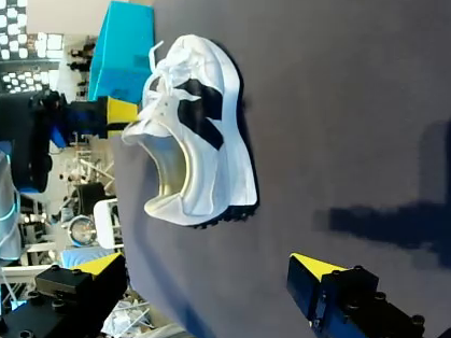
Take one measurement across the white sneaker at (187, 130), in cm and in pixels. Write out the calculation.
True size ≈ 14.4 cm
Edges: (124, 140), (237, 123)
Size in the image = √((237 − 124)² + (140 − 123)²) = 114 px
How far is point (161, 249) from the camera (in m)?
0.541
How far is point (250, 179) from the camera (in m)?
0.270
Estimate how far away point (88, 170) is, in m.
5.053
